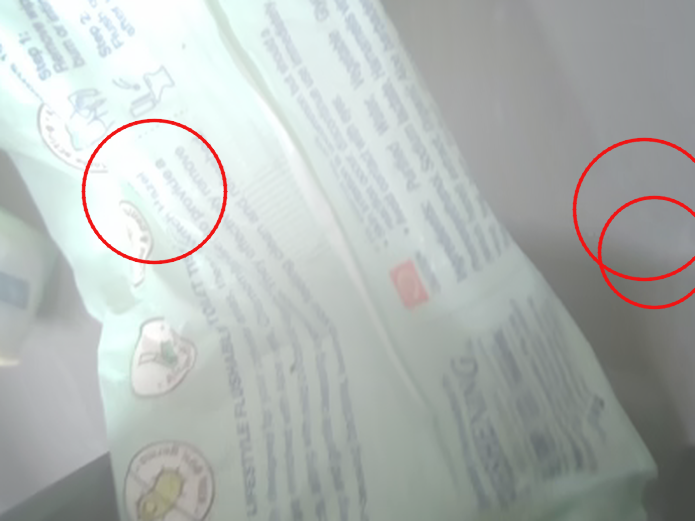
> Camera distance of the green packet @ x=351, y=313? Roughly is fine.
The camera is 8 cm from the green packet @ x=351, y=313.
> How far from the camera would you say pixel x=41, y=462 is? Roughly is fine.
It's 12 cm away.
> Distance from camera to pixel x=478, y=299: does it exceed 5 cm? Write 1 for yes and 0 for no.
1
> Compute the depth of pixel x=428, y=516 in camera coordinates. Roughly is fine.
Approximately 7 cm.
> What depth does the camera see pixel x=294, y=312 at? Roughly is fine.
Roughly 8 cm from the viewpoint.
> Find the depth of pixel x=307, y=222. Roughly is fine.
Its depth is about 8 cm.
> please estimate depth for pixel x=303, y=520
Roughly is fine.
Estimated at 7 cm.
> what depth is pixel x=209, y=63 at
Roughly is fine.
Roughly 8 cm.
